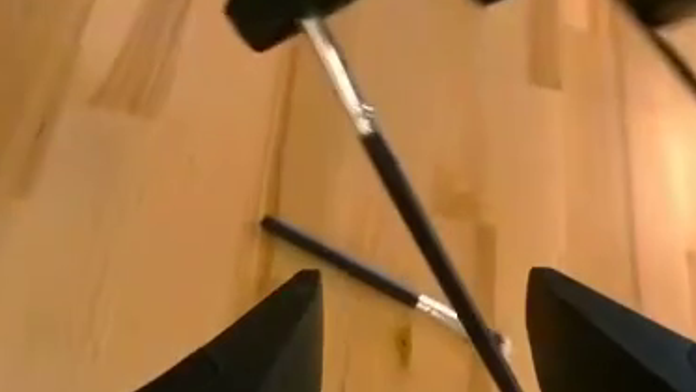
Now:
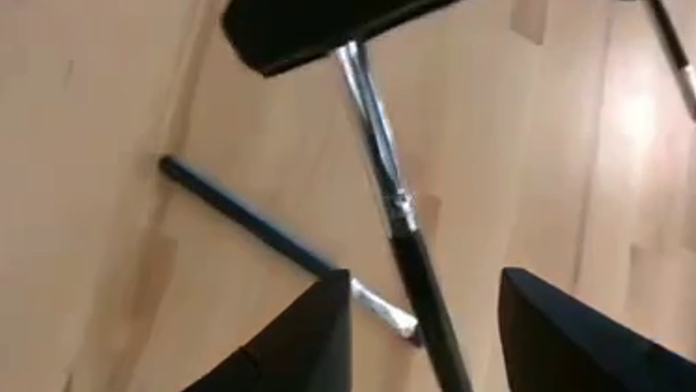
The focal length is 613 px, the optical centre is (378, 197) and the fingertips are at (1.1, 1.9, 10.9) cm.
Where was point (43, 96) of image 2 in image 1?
[175, 185]
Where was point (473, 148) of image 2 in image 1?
[515, 184]
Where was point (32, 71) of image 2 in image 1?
[166, 169]
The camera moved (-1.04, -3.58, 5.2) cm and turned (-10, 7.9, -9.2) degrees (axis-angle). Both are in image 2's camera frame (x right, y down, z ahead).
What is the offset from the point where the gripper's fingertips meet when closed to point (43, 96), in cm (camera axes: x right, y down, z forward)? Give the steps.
Same point in image 1: (175, 185)
Lens distortion: small
With the camera's turn undone = (175, 185) rotated by (10, -7.9, 9.2) degrees = (84, 30)
Parallax in y = 30 - 96 = -66 px
Pixels from centre = 30 - 197 = -167 px
Depth = (focal length · move down - pixels from centre · move ahead) / parallax = (613 · (-3.58) - (-167) · 5.2) / (-66) = (-2194.54 - (-868.4)) / (-66) = -1326.14 / (-66) = 20.1 cm
Right of the camera = (x - centre x) · depth / focal length = (43 - 378) · 20.1 / 613 = -11.0 cm
Down from the camera = (y - centre y) · depth / focal length = (96 - 197) · 20.1 / 613 = -3.3 cm
From the fingertips = (right, down, depth) - fingertips = (-11.0, -3.3, 20.1) - (1.1, 1.9, 10.9) = (-12.1, -5.2, 9.2) cm
If I closed now, would that point be between the fingertips? no
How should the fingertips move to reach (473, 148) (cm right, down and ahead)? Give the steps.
Same point in image 1: (515, 184)
Lens distortion: small
With the camera's turn undone = (515, 184) rotated by (10, -7.9, 9.2) degrees = (439, 93)
Parallax in y = 93 - 148 = -55 px
Pixels from centre = 93 - 197 = -104 px
Depth = (focal length · move down - pixels from centre · move ahead) / parallax = (613 · (-3.58) - (-104) · 5.2) / (-55) = (-2194.54 - (-540.8)) / (-55) = -1653.74 / (-55) = 30.1 cm
Right of the camera = (x - centre x) · depth / focal length = (473 - 378) · 30.1 / 613 = 4.7 cm
Down from the camera = (y - centre y) · depth / focal length = (148 - 197) · 30.1 / 613 = -2.4 cm
From the fingertips = (right, down, depth) - fingertips = (4.7, -2.4, 30.1) - (1.1, 1.9, 10.9) = (3.6, -4.3, 19.2) cm
If I closed now, would that point be between the fingertips? no
